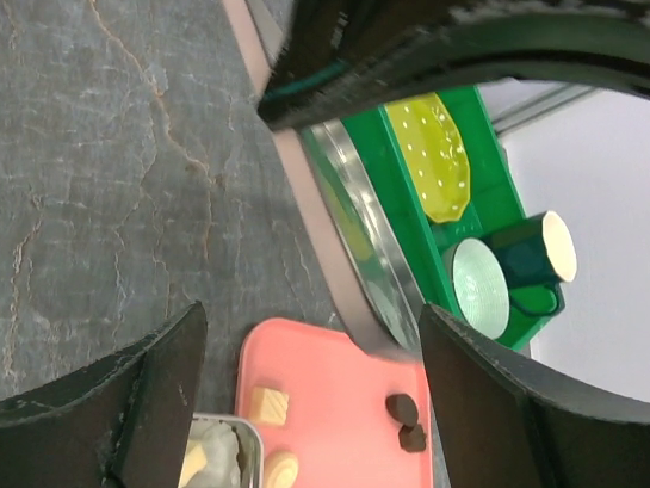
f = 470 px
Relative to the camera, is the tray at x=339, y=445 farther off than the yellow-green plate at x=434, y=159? no
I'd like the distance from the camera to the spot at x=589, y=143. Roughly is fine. About 28 in.
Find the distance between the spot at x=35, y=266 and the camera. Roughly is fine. Around 11 in.
